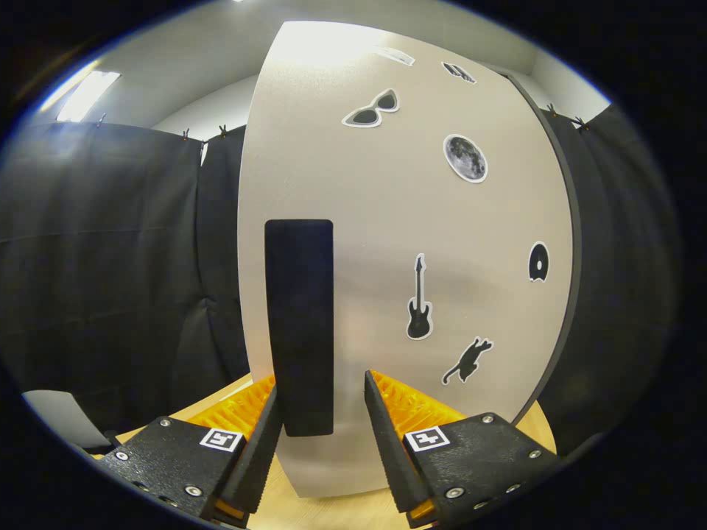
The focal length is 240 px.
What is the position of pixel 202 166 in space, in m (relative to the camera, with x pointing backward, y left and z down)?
(-0.885, 0.688, -0.547)

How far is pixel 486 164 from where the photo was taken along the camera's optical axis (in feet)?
0.535

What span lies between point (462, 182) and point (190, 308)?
1.029m

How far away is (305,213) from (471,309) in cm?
14.4

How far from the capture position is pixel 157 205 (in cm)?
72.8

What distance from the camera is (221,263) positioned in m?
0.857

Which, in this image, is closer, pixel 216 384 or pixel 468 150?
pixel 468 150

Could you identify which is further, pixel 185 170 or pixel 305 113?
pixel 185 170

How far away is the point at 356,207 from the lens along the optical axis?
0.501 feet

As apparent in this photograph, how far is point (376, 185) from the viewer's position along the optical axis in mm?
154

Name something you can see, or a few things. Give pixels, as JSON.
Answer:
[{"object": "shoe cabinet door", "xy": [408, 243]}, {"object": "tall black handle", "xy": [300, 323]}]

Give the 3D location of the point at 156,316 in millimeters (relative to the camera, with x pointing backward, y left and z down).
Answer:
(-688, 760, 224)

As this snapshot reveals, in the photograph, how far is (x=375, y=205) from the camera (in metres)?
0.155

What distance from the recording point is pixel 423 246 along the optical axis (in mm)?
161

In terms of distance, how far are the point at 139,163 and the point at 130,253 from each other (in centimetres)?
45.7

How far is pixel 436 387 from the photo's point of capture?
0.168 m

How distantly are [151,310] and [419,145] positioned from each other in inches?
40.14

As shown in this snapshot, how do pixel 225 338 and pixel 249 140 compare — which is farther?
pixel 225 338
